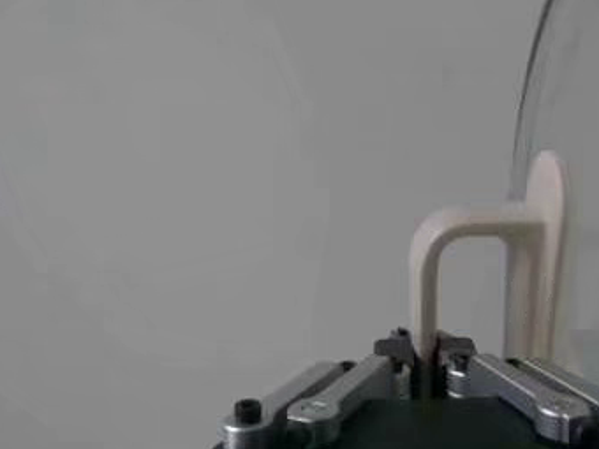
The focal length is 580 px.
**Question:** dist pixel (115,196) to pixel (381,94) (cm)? No need to be exact.
**Answer:** roughly 27 centimetres

**Question:** Tell me how far into the scene pixel (458,67) sits, measured from the camera. Answer in cm. No need to be exact.
**Answer:** roughly 48 centimetres

**Question:** Is pixel (115,196) less than 100 centimetres from the camera?
**Answer:** yes

**Question:** How far is pixel (113,64) from where the picture was taken (cm)? No need to be exact.
**Answer:** roughly 55 centimetres

**Question:** Please report the distance between the lens and pixel (332,235). Answer in cm. No need to be exact.
**Answer:** roughly 55 centimetres

**Question:** Now find how far pixel (39,101) is from pixel (332,235). Answer in cm. No need to be exact.
**Answer:** roughly 30 centimetres

**Question:** Distance of pixel (381,94) from the lens (cm)? No need to be exact.
**Answer:** roughly 50 centimetres

